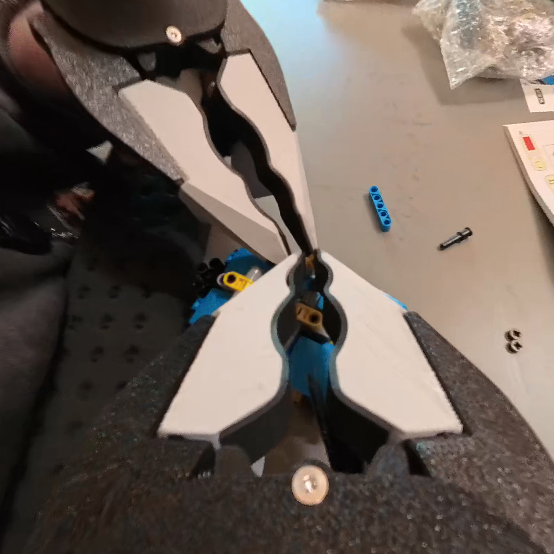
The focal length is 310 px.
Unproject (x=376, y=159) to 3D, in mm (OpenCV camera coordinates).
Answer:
(89, -101, 264)

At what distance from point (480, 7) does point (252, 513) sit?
381mm

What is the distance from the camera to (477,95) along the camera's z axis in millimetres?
275

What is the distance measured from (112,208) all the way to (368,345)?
24.8 centimetres

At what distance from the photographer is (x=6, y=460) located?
17.9cm

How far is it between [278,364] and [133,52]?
13.7cm

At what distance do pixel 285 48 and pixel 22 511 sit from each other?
44.1 centimetres

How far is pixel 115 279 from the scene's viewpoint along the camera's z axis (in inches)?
9.20

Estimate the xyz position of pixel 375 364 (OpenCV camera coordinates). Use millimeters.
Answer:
(25, 22, 75)

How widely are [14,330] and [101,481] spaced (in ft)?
0.576

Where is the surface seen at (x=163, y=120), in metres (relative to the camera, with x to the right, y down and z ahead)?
(-0.044, -0.063, 0.136)

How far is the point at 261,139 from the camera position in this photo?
0.497ft

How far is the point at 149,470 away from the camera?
60 millimetres

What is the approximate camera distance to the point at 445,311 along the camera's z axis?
0.644ft

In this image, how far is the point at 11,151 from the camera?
0.211 meters

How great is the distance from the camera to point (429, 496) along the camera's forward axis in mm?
46

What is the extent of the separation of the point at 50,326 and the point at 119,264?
0.055 meters

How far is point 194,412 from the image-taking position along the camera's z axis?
2.72 inches
